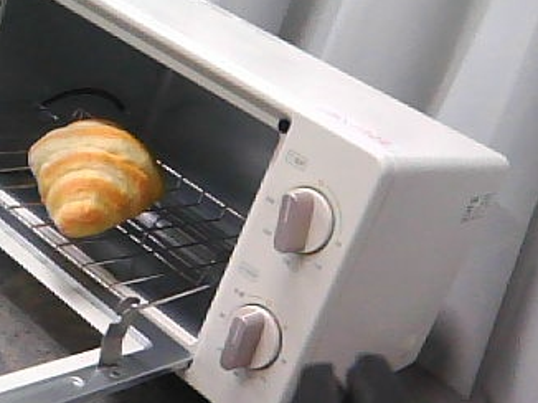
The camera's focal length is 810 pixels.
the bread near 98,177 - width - 7.0 centimetres
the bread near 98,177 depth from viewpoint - 48.6 centimetres
